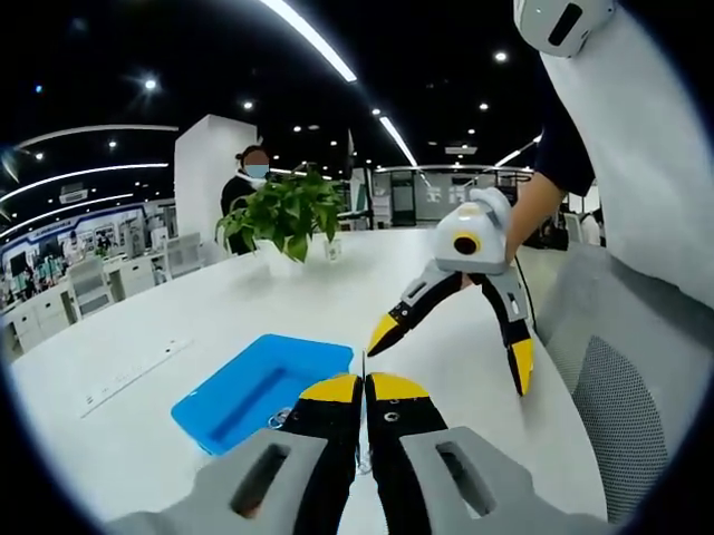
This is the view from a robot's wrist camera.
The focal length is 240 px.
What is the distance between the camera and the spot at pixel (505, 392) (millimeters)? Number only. 197
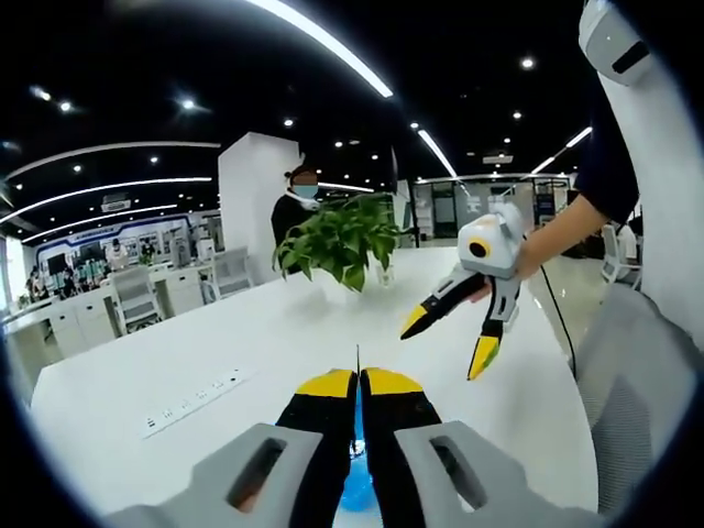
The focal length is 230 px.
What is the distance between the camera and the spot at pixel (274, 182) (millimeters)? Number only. 3203
